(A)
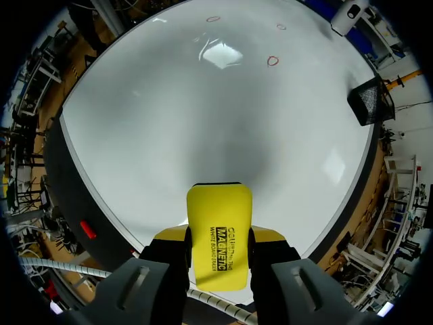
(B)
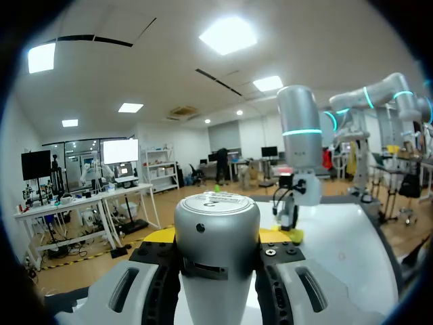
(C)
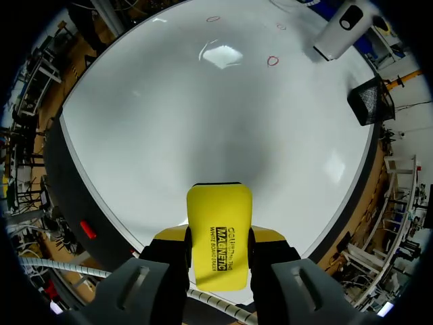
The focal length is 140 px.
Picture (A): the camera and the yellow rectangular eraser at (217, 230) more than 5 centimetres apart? yep
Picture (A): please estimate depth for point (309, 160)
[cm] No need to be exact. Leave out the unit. 17
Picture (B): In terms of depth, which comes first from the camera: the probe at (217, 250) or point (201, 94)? probe at (217, 250)
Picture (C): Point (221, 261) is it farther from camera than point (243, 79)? nope
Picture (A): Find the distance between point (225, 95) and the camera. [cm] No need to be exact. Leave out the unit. 17
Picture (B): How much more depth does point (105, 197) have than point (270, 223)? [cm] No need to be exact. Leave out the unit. 81
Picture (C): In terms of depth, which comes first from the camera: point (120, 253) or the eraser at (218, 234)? eraser at (218, 234)
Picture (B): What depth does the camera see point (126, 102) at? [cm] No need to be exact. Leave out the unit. 270
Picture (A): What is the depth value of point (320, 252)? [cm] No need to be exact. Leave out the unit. 18
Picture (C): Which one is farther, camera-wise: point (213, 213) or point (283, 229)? point (283, 229)
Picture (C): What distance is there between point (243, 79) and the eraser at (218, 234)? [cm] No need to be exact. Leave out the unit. 19
